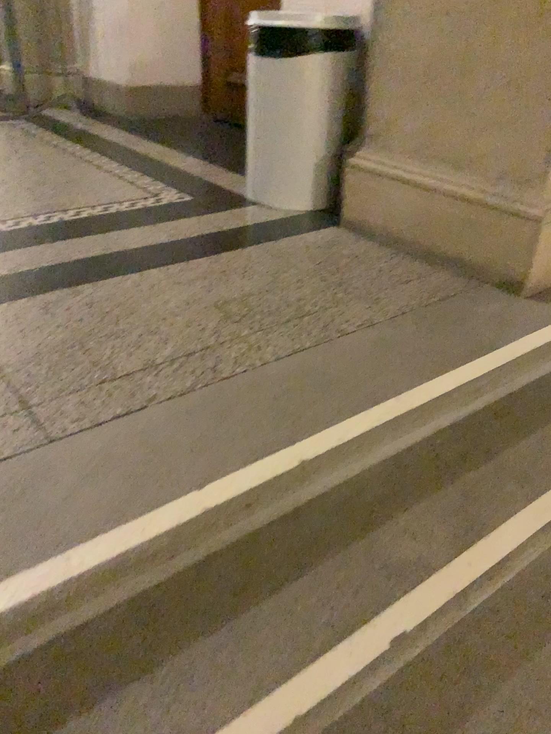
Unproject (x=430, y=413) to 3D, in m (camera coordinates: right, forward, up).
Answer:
(0.37, 1.43, -0.13)

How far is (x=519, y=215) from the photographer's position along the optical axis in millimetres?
1802

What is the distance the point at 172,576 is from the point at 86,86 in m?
4.42

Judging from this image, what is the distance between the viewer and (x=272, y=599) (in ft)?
3.61

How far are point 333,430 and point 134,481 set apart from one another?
41cm

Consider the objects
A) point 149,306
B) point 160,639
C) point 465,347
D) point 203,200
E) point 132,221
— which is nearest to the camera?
point 160,639

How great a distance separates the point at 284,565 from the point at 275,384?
0.43m

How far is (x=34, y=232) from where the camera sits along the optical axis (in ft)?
7.48

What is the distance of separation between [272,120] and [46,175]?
4.14 ft

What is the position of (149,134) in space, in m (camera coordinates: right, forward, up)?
(-0.80, 3.90, 1.44)

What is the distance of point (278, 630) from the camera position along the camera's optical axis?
3.43 feet

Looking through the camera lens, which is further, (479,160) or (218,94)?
(218,94)

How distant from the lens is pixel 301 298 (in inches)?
72.4

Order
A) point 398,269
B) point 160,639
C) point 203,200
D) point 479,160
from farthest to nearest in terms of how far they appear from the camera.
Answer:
point 203,200
point 398,269
point 479,160
point 160,639

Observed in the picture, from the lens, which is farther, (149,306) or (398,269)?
(398,269)

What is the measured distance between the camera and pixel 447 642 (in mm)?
1218

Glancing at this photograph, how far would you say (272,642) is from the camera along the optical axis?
3.36ft

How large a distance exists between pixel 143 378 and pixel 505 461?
879mm

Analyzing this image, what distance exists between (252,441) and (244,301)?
0.67m

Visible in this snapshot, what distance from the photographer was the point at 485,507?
4.31 feet

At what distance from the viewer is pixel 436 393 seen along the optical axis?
142cm

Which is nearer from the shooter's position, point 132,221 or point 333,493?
point 333,493

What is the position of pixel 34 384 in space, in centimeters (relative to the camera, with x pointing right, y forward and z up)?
(-55, 139, -6)
